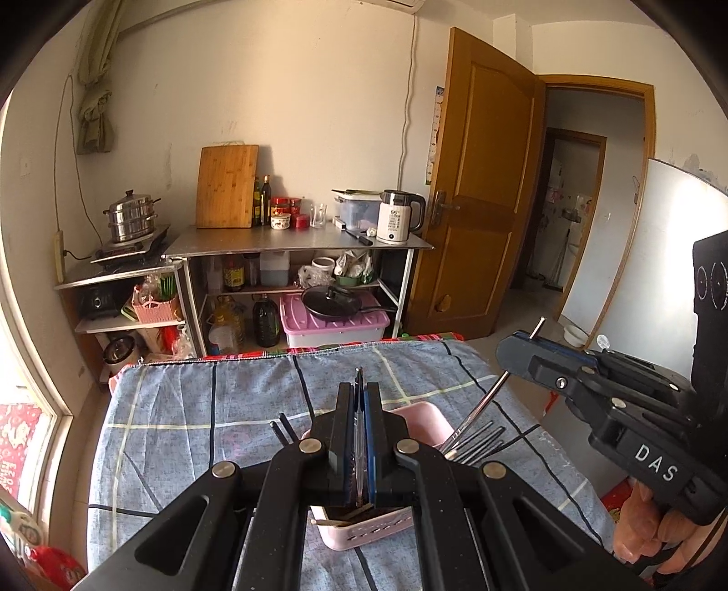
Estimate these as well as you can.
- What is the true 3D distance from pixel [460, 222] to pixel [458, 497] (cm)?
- Looks like 151.2 cm.
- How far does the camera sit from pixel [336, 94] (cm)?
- Depth: 112.5 cm.
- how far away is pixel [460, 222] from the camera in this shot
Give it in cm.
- Maybe 136.6 cm.
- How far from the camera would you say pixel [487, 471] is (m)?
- Somewhere near 0.065 m.
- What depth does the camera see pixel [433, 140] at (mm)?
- Depth: 1406 mm.
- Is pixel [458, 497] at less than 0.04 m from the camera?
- nope
